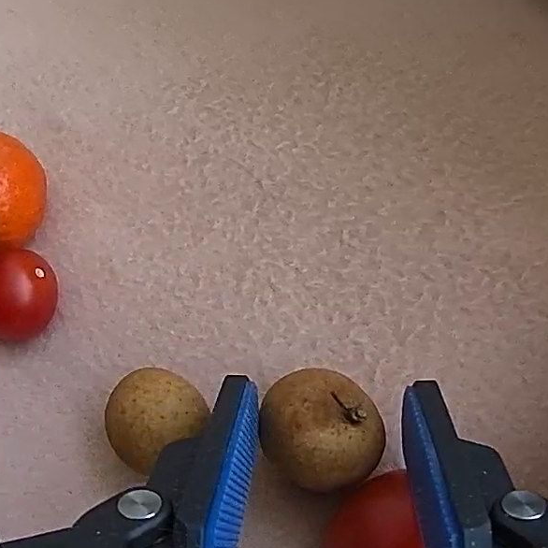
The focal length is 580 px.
Which side of the photo, top or bottom, should a crop start from so that the tomato at (373, 540) disappears before the brown fruit at (321, 425)?
a: bottom
b: top
a
Rotating the picture 90 degrees counterclockwise, which would sit farther right, the tomato at (373, 540) or the brown fruit at (321, 425)?
a: the brown fruit
b: the tomato
b
